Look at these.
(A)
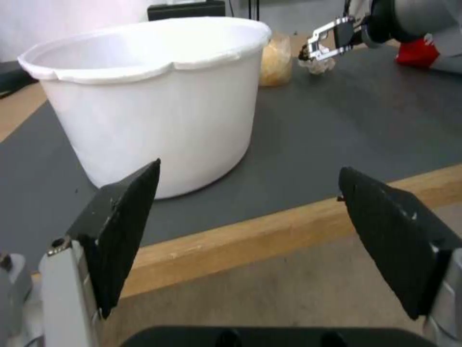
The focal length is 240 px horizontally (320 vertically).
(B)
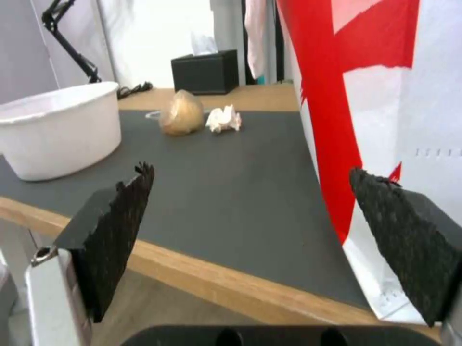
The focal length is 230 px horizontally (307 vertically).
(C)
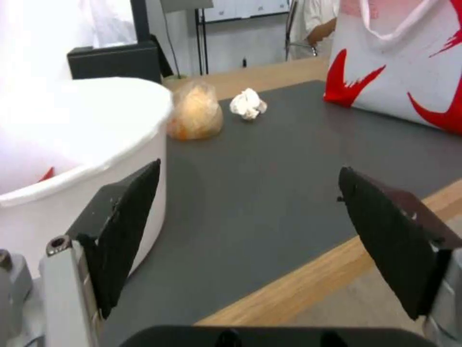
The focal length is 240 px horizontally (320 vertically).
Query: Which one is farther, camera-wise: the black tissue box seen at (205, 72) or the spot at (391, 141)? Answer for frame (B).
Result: black tissue box seen at (205, 72)
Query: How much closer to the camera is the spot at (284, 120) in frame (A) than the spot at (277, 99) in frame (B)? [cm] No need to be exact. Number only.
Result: 33
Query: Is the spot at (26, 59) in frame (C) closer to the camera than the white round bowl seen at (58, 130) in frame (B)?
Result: nope
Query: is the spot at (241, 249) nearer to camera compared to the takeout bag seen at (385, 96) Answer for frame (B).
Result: nope
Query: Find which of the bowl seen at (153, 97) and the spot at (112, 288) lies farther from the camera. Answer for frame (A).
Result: bowl seen at (153, 97)
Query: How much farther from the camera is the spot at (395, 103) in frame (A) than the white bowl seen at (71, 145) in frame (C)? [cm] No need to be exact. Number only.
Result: 5
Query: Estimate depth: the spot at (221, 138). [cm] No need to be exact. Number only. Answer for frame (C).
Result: 38
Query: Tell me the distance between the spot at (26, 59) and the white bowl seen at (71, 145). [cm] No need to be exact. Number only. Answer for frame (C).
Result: 50
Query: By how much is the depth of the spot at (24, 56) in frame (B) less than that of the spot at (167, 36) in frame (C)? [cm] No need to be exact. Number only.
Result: 184
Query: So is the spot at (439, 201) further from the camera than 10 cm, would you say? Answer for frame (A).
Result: yep
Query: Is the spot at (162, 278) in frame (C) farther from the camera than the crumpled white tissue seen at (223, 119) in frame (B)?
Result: nope
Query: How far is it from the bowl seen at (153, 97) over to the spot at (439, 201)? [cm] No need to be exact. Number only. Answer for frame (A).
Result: 26
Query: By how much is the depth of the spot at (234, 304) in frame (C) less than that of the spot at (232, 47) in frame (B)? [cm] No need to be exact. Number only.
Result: 82
